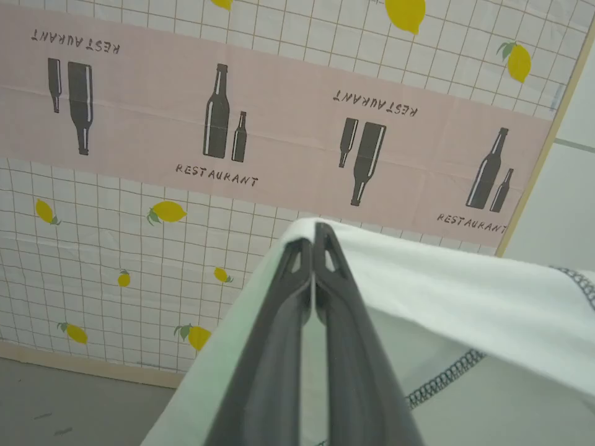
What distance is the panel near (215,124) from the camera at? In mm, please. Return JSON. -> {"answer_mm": 622}
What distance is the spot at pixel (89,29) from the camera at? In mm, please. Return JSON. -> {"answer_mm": 551}
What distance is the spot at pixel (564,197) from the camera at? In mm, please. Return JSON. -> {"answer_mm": 882}
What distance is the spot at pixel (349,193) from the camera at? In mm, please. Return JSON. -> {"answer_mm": 682}
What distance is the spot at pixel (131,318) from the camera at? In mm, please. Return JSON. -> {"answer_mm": 805}
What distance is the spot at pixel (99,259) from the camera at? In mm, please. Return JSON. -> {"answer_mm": 737}
